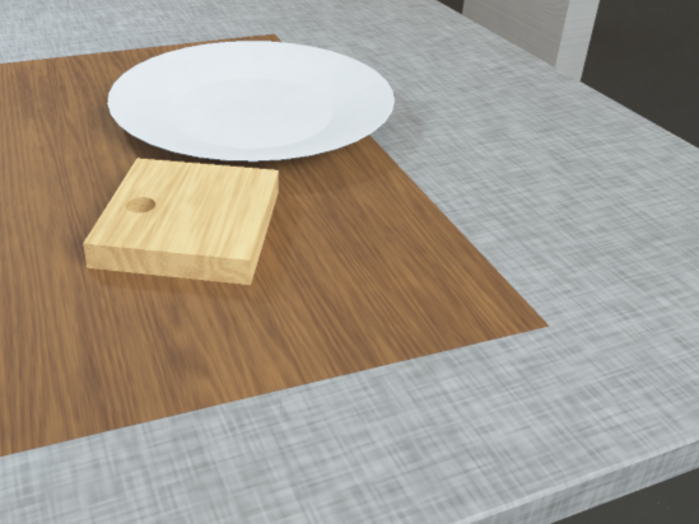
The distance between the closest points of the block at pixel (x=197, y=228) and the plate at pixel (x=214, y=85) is 0.006 meters.
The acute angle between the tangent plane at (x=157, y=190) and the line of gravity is 90°.
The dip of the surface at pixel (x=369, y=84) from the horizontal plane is 21°.
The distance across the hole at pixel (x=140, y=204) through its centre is 0.021 meters.
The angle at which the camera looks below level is 36°.
